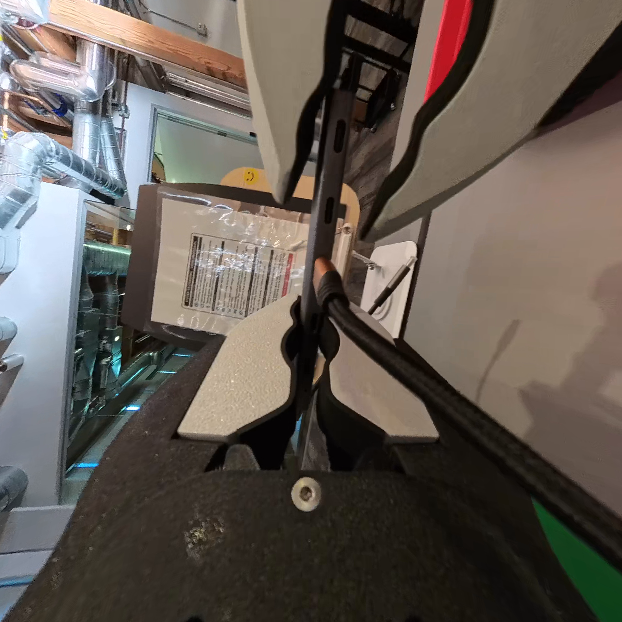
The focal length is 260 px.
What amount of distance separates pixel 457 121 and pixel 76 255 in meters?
3.050

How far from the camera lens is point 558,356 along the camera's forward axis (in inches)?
9.22

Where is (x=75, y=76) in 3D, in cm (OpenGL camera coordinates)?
(-201.2, 200.4, -223.1)

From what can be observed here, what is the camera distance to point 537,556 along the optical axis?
0.045 metres

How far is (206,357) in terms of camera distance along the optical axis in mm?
85

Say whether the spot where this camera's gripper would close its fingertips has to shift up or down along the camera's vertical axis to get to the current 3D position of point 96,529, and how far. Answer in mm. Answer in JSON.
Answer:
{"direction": "down", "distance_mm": 48}

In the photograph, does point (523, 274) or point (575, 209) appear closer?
point (575, 209)

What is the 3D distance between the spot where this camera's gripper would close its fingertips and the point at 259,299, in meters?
0.306

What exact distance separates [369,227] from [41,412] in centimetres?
345.0

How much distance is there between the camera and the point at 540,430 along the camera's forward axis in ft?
0.786

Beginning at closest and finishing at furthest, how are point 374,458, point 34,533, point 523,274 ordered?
point 374,458
point 523,274
point 34,533

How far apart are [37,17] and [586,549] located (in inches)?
135.29

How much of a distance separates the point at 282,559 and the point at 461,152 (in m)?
0.097

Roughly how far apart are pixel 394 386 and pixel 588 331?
250 millimetres

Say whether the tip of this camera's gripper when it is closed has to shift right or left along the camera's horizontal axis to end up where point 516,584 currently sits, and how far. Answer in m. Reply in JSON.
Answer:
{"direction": "right", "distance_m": 0.032}

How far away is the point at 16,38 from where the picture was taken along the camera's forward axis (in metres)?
2.208

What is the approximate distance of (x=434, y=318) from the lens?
0.387 metres

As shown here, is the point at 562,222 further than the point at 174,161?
No

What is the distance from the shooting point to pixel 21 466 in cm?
236.2

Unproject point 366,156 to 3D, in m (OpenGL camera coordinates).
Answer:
(0.548, 1.516, -2.557)

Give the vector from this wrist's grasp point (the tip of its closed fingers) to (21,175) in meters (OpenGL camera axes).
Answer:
(-2.138, 0.995, -1.783)

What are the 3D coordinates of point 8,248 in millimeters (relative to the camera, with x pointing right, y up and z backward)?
(-2379, 489, -2055)

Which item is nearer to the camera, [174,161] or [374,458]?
[374,458]

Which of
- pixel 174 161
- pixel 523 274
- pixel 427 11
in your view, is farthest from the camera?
pixel 174 161

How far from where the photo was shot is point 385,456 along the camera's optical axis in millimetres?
60

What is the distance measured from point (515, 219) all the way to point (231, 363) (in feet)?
1.147

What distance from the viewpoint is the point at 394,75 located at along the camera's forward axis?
6.709ft
